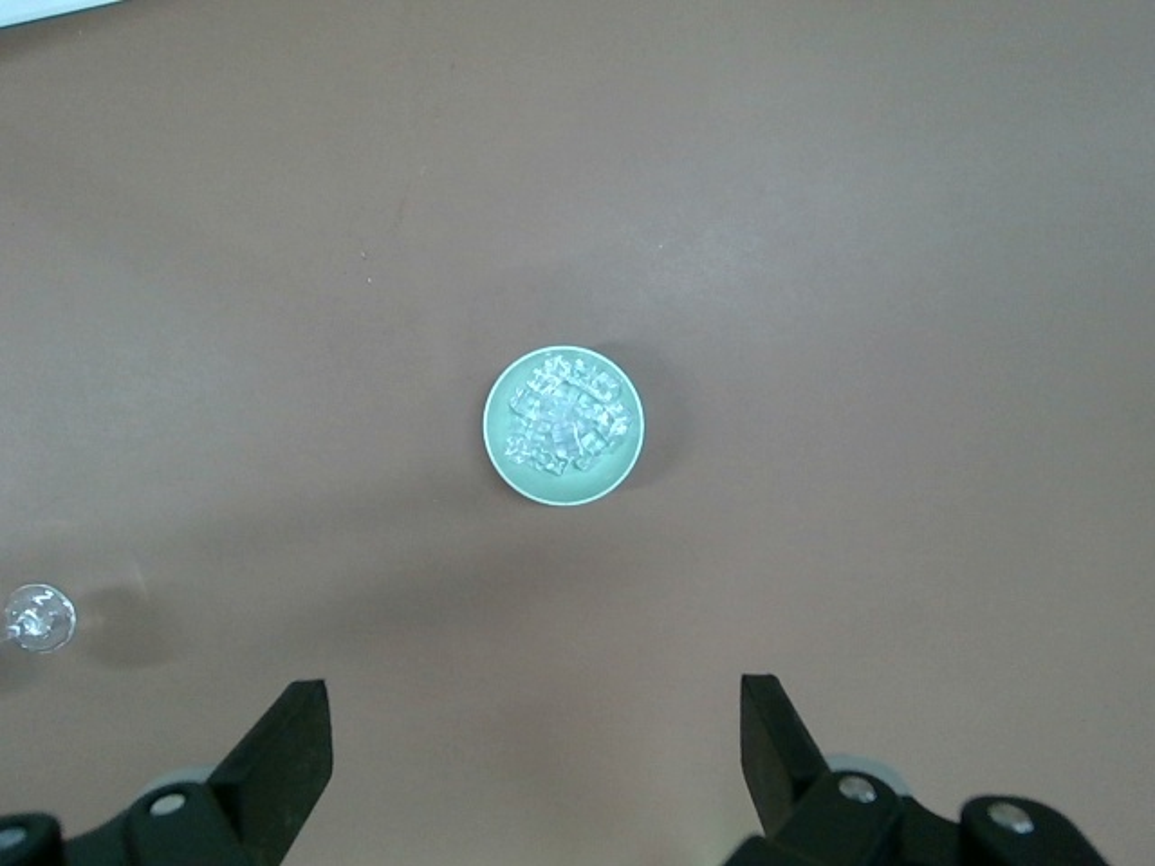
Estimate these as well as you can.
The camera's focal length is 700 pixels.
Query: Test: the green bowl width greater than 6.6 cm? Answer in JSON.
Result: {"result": true}
